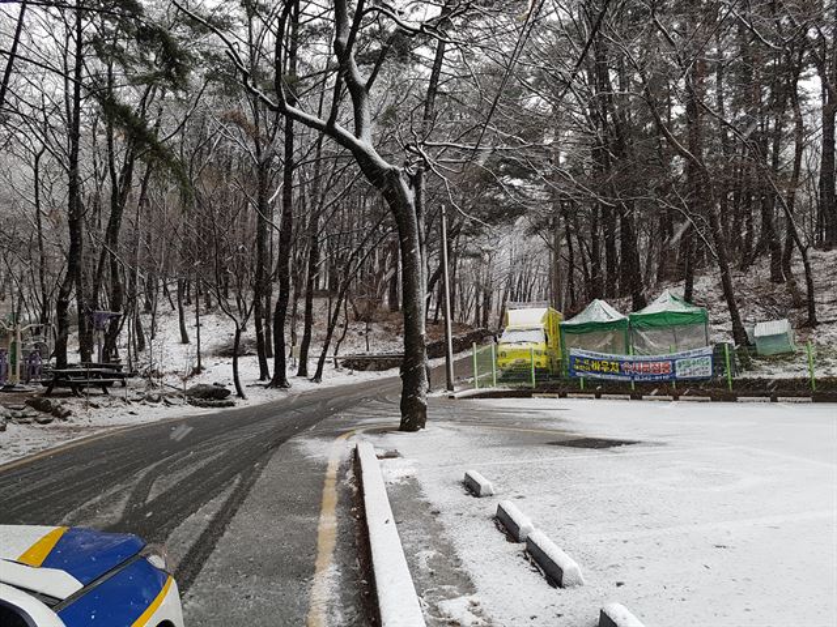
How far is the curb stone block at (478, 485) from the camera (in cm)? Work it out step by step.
Endpoints: (464, 473), (492, 495)
Actual span ≈ 31.7 cm
Span in pixels = √((492 − 464)² + (495 − 473)²) = 36 px
Focal length ≈ 560 px
Depth = focal length × actual span / span in pixels = 560 × 31.7 / 36 = 493.1 cm
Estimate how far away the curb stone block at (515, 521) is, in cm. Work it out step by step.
Endpoints: (497, 505), (527, 535)
Actual span ≈ 29.8 cm
Span in pixels = √((527 − 497)² + (535 − 505)²) = 42 px
Depth = focal length × actual span / span in pixels = 560 × 29.8 / 42 = 397.3 cm
